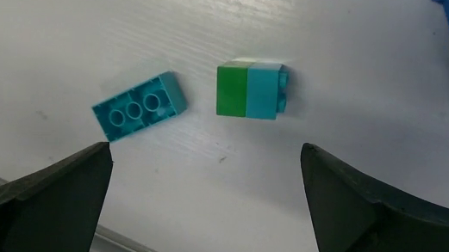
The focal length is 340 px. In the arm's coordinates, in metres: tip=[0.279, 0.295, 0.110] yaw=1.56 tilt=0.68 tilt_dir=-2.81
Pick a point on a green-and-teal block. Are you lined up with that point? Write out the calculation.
Green-and-teal block: pixel (250, 89)
Where the gripper would land if lowered straight down: (238, 114)
Error right in the image ≈ 0.007 m
Error up in the image ≈ 0.016 m
Image right, in the arm's axes = (cos(yaw), sin(yaw)) = (cos(1.56), sin(1.56)) = (0.011, 1.000)
Image up, in the arm's axes = (-sin(yaw), cos(yaw)) = (-1.000, 0.011)
Move = error right * image right + error up * image up = 0.007 * (0.011, 1.000) + 0.016 * (-1.000, 0.011) = (-0.016, 0.007) m
Goal = tip + move = (0.279, 0.295) + (-0.016, 0.007) = (0.263, 0.302) m
Length of the move = sqrt((-0.016)^2 + 0.007^2) = 0.017 m
Lined up (within 0.02 m)? 0.017 < 0.02, so yes
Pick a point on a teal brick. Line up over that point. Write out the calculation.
Teal brick: pixel (140, 107)
Where the gripper would land if lowered straight down: (238, 114)
Error right in the image ≈ -0.074 m
Error up in the image ≈ -0.002 m
Image right, in the arm's axes = (cos(yaw), sin(yaw)) = (cos(1.56), sin(1.56)) = (0.011, 1.000)
Image up, in the arm's axes = (-sin(yaw), cos(yaw)) = (-1.000, 0.011)
Move = error right * image right + error up * image up = -0.074 * (0.011, 1.000) + (-0.002) * (-1.000, 0.011) = (0.001, -0.074) m
Goal = tip + move = (0.279, 0.295) + (0.001, -0.074) = (0.280, 0.221) m
Length of the move = sqrt(0.001^2 + (-0.074)^2) = 0.074 m
Lined up already (within 0.02 m)? 0.074 >= 0.02, so no
